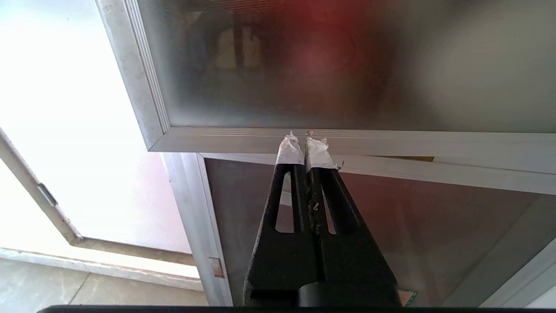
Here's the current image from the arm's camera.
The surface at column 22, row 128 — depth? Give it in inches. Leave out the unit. 29.8
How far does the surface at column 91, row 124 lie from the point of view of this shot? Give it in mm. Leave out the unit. 706
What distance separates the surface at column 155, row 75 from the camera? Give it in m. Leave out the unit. 0.342
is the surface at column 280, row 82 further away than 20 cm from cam Yes.
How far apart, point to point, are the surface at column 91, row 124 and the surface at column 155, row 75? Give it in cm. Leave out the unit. 48.6
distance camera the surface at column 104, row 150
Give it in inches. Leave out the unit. 29.8
